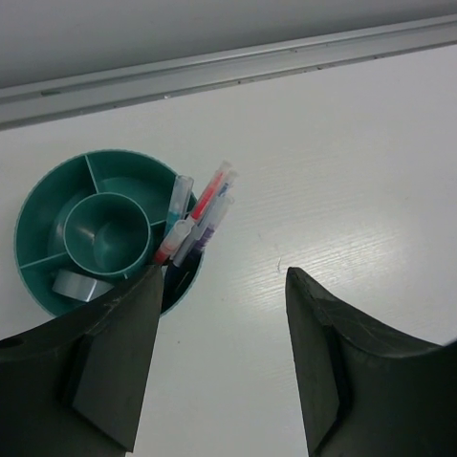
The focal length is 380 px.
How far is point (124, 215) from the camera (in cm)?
33.7
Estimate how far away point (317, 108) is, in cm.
45.0
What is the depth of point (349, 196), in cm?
43.8
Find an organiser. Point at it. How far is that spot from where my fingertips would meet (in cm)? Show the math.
Where the fingertips would meet: at (222, 273), depth ≈ 14.9 cm
Organiser: at (93, 218), depth ≈ 32.3 cm
Ahead = object depth - fingertip depth = 32.3 - 14.9 = 17.4 cm
Right of the fingertips ≈ -11.9 cm
Down from the fingertips ≈ -2.9 cm
Distance = √(ahead² + right² + down²) = √(17.4² + (-11.9)² + (-2.9)²) = 21.3 cm
